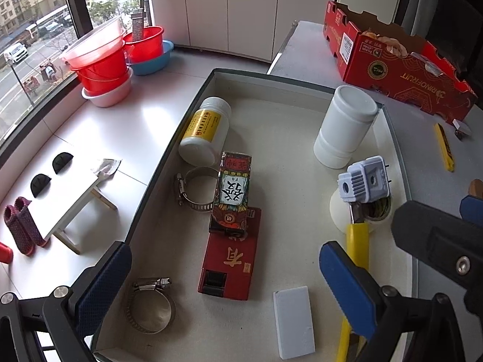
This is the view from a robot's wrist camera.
Imagine a barrier running down the right edge of the frame. Which would be nearer to it sideways, the white jar or the yellow-label bottle at (205,131)?
the white jar
Reading this photo left to right like a line of text, which comes first, the yellow-label bottle at (205,131) or the white jar?
the yellow-label bottle
If you set aside whichever of the yellow-label bottle at (205,131) and the white block at (294,321) is farther from the camera, is the yellow-label bottle at (205,131) what remains?
no
If pixels are streamed from the bottom row upward, does the white block at (294,321) arrive after the grey plug adapter?
no
If a marble started at the grey plug adapter and rolled straight toward the left edge of the photo, would it cross the photo's centre line?
yes
